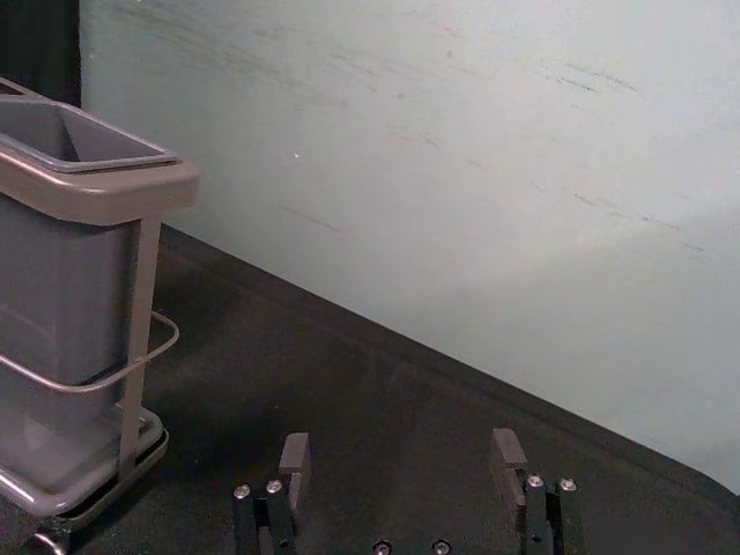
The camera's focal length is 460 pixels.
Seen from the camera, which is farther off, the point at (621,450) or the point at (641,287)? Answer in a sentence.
Seen from the camera, of the point at (621,450) and the point at (641,287) the further one is the point at (641,287).

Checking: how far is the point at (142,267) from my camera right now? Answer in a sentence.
From where the picture was taken, the point at (142,267) is about 17.6 cm away.

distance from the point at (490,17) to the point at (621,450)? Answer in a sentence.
Taking depth into account, the point at (490,17) and the point at (621,450) are 52.8 cm apart.

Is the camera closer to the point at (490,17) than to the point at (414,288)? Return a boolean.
true

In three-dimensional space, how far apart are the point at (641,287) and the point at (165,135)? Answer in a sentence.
distance from the point at (641,287) to the point at (165,135) is roughly 82.1 cm

